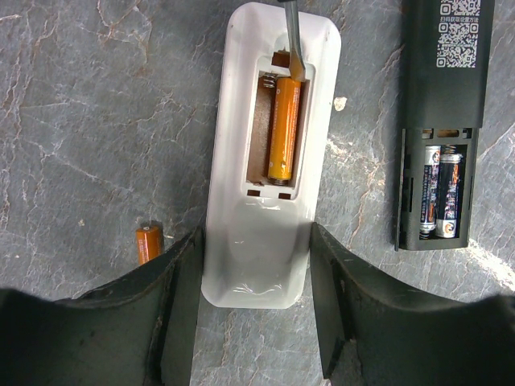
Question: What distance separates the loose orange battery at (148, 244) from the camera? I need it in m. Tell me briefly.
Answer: It's 0.144 meters away.

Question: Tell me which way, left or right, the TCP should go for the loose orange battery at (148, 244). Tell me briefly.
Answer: I'm going with left.

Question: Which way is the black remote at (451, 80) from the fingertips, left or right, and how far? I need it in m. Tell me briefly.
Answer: Just about 0.088 meters right.

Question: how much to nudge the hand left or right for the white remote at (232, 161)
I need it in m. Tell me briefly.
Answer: Looks like 0.010 meters left.

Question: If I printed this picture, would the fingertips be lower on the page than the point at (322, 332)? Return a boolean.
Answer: False.

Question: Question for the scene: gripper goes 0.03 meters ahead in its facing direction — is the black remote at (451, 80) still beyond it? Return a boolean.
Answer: true

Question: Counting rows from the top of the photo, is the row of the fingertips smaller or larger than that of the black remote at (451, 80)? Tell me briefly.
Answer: The row number is larger for the fingertips.

